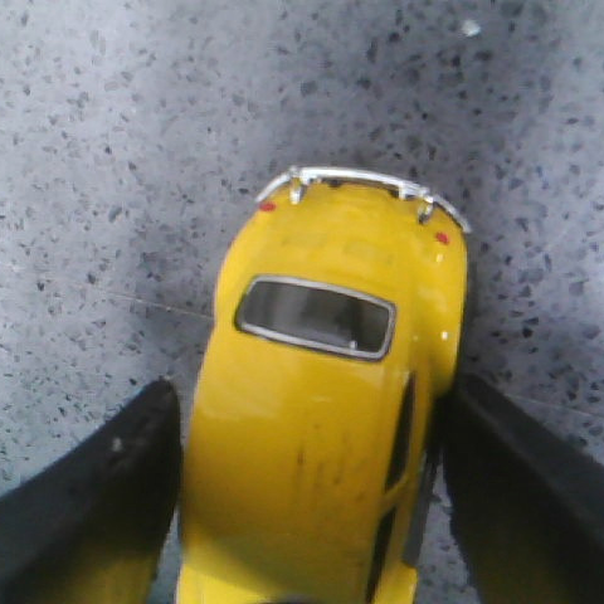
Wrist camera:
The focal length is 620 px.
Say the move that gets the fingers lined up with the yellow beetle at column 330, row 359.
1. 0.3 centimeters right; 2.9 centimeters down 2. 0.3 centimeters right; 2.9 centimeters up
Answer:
2.
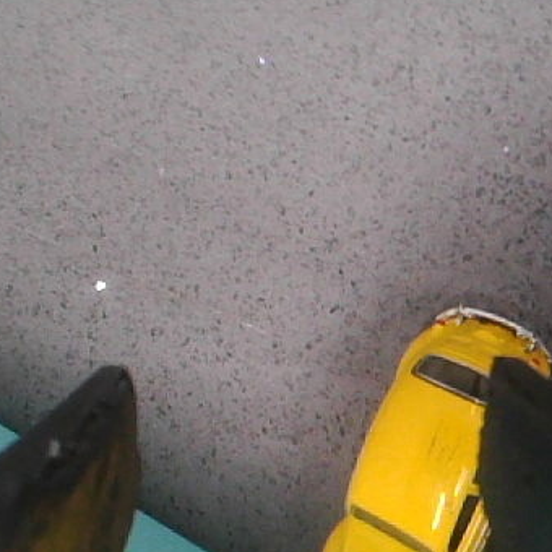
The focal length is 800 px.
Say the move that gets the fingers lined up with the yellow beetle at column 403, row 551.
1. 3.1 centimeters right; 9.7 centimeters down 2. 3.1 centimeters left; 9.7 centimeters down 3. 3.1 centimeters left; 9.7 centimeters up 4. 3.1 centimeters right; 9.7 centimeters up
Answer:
1.
